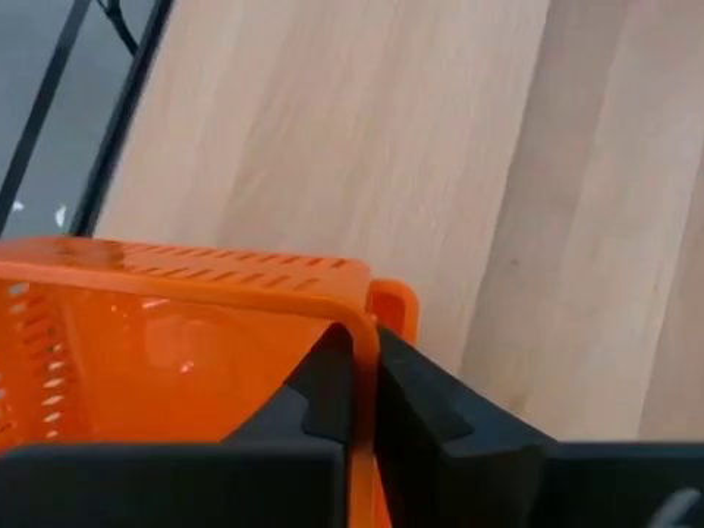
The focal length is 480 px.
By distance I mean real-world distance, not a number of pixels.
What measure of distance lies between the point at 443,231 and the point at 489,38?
0.310ft

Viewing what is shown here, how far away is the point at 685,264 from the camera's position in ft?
0.76

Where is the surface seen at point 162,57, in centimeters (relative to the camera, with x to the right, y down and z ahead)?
(-10.7, -11.6, 25.9)

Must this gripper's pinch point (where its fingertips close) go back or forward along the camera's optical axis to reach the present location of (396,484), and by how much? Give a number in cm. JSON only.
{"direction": "back", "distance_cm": 3.2}

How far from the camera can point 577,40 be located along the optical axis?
262 mm

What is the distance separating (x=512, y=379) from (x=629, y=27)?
0.19 m

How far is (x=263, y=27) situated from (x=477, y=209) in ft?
0.49

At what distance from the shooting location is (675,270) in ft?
0.76

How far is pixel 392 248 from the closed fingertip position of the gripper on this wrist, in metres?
0.11

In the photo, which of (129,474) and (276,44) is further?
(276,44)

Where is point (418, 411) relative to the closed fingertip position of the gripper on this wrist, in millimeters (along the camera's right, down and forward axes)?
(8, 0, -43)

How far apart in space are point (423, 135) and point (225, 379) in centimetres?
13.9

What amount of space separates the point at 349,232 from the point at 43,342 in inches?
5.24

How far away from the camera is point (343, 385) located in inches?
2.95

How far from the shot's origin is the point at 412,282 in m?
0.21

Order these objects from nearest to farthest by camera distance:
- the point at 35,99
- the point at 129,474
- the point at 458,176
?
1. the point at 129,474
2. the point at 458,176
3. the point at 35,99

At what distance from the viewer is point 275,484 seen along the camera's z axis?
0.115 ft

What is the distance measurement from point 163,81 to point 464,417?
0.842ft

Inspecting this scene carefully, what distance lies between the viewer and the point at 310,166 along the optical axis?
232 mm

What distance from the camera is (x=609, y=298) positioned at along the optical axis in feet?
0.77

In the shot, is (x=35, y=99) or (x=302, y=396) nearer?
(x=302, y=396)

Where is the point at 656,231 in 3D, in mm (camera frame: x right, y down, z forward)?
(144, -16, 237)

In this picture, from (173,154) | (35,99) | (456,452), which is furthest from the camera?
(35,99)

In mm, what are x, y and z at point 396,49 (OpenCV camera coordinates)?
(21, -105, 235)

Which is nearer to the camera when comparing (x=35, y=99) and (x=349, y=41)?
(x=349, y=41)

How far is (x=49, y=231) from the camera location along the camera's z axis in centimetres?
129.6

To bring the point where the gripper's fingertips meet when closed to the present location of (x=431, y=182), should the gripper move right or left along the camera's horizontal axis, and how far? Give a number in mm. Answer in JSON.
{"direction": "right", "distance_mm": 34}
